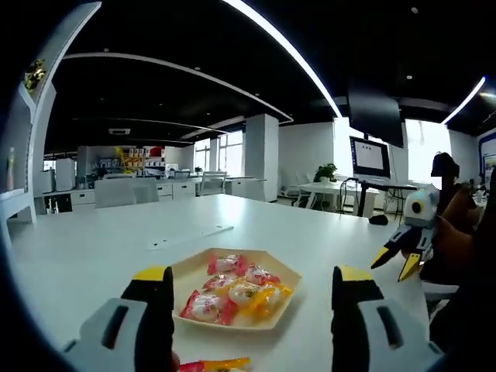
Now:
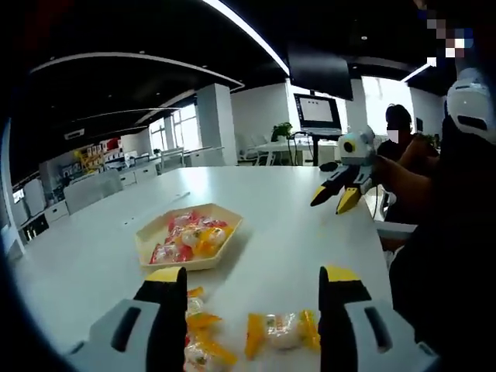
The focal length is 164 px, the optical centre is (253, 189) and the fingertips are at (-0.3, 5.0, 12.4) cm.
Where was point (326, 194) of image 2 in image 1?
[386, 257]
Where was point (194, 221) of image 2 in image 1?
[241, 269]
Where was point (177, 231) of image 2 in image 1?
[222, 280]
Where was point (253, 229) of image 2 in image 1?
[307, 290]
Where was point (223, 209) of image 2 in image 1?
[278, 262]
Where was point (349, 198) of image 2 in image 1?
[412, 266]
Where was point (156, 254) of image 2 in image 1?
[192, 304]
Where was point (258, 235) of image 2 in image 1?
[312, 298]
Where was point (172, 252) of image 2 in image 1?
[214, 307]
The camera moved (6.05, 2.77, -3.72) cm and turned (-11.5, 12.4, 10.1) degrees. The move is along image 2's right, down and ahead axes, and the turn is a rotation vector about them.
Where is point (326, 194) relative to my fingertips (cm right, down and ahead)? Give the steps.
Match in image 1: (386, 257)
Lens distortion: too large to triangulate
Depth by eye ≈ 30.6 cm
Right of the camera ≈ 14.8 cm
Down from the camera ≈ 1.1 cm
Offset = (right, down, depth) - fingertips = (14.8, 1.1, 30.6) - (-0.3, 5.0, 12.4) = (15.1, -3.9, 18.2) cm
If I closed now, would that point be between the fingertips? no
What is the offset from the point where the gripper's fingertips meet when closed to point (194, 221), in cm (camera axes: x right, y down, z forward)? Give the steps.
Match in image 1: (241, 269)
Lens distortion: too large to triangulate
Depth by eye ≈ 31.9 cm
Right of the camera ≈ -12.0 cm
Down from the camera ≈ 6.5 cm
Offset = (right, down, depth) - fingertips = (-12.0, 6.5, 31.9) - (-0.3, 5.0, 12.4) = (-11.7, 1.5, 19.5) cm
If I closed now, would that point be between the fingertips? no
